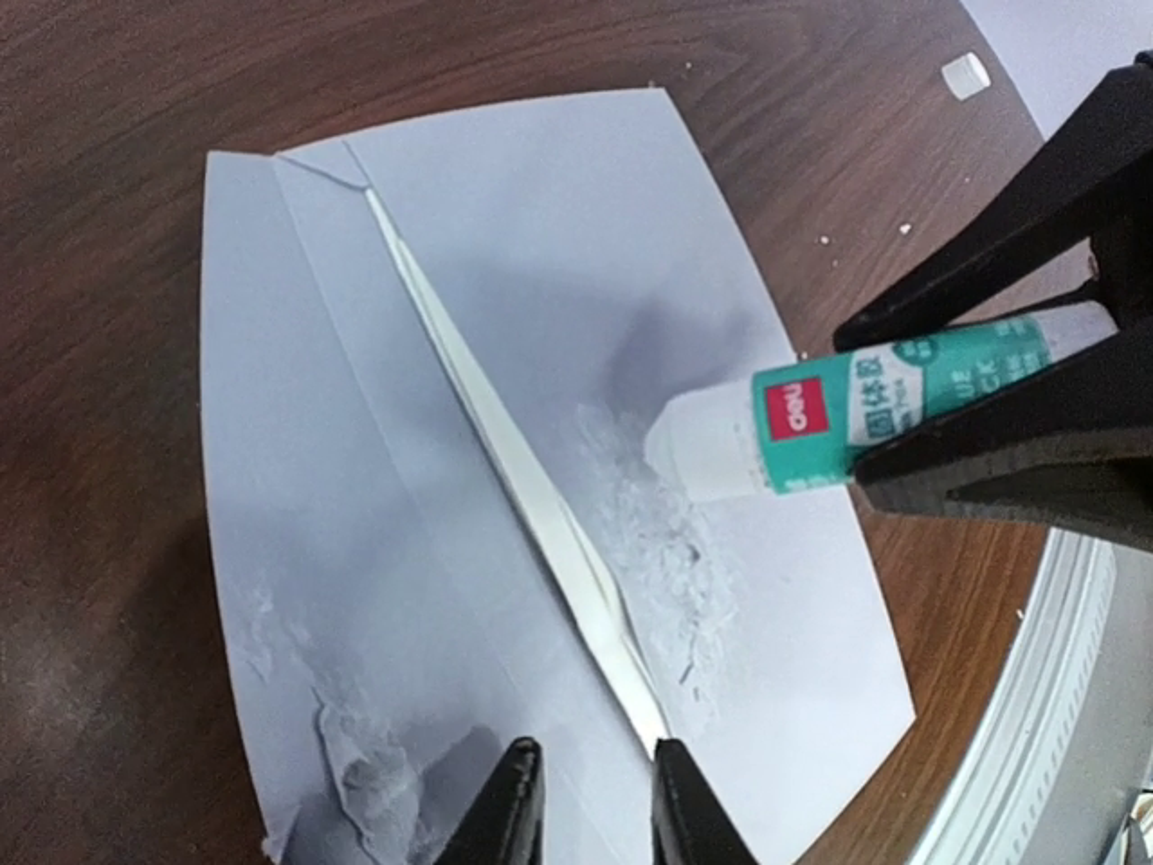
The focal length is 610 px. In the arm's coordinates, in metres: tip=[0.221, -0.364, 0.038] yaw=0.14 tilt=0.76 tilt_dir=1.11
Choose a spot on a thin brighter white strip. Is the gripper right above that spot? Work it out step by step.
Thin brighter white strip: pixel (590, 590)
Going straight down, the gripper lands at: (538, 729)
Offset right in the picture ≈ 0.011 m
Offset up in the picture ≈ 0.030 m
Picture right, in the arm's axes = (cos(yaw), sin(yaw)) = (cos(0.14), sin(0.14)) = (0.990, 0.140)
Picture up, in the arm's axes = (-sin(yaw), cos(yaw)) = (-0.140, 0.990)
Move = offset right * picture right + offset up * picture up = 0.011 * (0.990, 0.140) + 0.030 * (-0.140, 0.990) = (0.007, 0.031) m
New position = tip + move = (0.221, -0.364) + (0.007, 0.031) = (0.228, -0.333) m
Distance to move = sqrt(0.007^2 + 0.031^2) = 0.032 m
Lined up (within 0.02 m)? 0.032 >= 0.02, so no
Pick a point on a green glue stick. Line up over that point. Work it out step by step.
Green glue stick: pixel (782, 431)
Going straight down, the gripper lands at: (538, 729)
Offset right in the picture ≈ 0.024 m
Offset up in the picture ≈ 0.056 m
Picture right, in the arm's axes = (cos(yaw), sin(yaw)) = (cos(0.14), sin(0.14)) = (0.990, 0.140)
Picture up, in the arm's axes = (-sin(yaw), cos(yaw)) = (-0.140, 0.990)
Move = offset right * picture right + offset up * picture up = 0.024 * (0.990, 0.140) + 0.056 * (-0.140, 0.990) = (0.016, 0.059) m
New position = tip + move = (0.221, -0.364) + (0.016, 0.059) = (0.237, -0.305) m
Distance to move = sqrt(0.016^2 + 0.059^2) = 0.061 m
Already lined up (within 0.02 m)? 0.061 >= 0.02, so no
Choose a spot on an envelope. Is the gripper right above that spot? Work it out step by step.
Envelope: pixel (402, 635)
Going straight down, the gripper lands at: (538, 729)
Offset right in the picture ≈ -0.027 m
Offset up in the picture ≈ 0.021 m
Picture right, in the arm's axes = (cos(yaw), sin(yaw)) = (cos(0.14), sin(0.14)) = (0.990, 0.140)
Picture up, in the arm's axes = (-sin(yaw), cos(yaw)) = (-0.140, 0.990)
Move = offset right * picture right + offset up * picture up = -0.027 * (0.990, 0.140) + 0.021 * (-0.140, 0.990) = (-0.030, 0.017) m
New position = tip + move = (0.221, -0.364) + (-0.030, 0.017) = (0.191, -0.347) m
Distance to move = sqrt((-0.030)^2 + 0.017^2) = 0.034 m
Lined up (within 0.02 m)? 0.034 >= 0.02, so no
